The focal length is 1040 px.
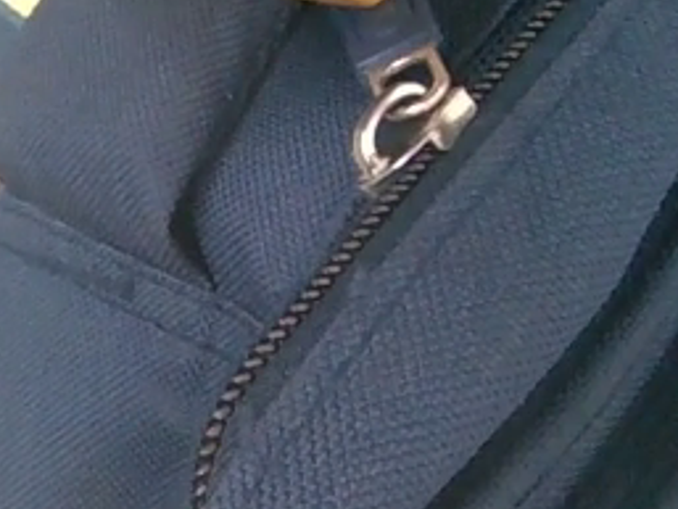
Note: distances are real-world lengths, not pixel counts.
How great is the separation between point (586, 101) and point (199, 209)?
4.2cm

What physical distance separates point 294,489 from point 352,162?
0.04 meters

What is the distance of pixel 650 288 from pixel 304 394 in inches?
2.13

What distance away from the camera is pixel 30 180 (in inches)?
4.80

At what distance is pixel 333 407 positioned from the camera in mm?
81

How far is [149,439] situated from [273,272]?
0.03 meters

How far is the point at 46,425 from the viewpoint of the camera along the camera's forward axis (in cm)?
12.2

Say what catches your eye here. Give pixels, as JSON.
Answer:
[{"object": "student bag", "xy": [666, 328]}, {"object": "zip", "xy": [296, 301]}]

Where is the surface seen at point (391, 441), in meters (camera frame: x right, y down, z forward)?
(0.004, 0.015, 0.082)

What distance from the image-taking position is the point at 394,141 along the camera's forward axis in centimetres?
9.8

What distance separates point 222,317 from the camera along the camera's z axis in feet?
0.36

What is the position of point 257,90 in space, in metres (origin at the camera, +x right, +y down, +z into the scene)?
(-0.009, -0.017, 0.110)

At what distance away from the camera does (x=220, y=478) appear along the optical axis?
0.08 m

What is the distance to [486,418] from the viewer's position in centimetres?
8.7

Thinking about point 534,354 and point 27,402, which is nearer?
point 534,354

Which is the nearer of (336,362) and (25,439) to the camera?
(336,362)

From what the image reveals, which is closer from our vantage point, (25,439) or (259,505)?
(259,505)

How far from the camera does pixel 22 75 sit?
4.74 inches
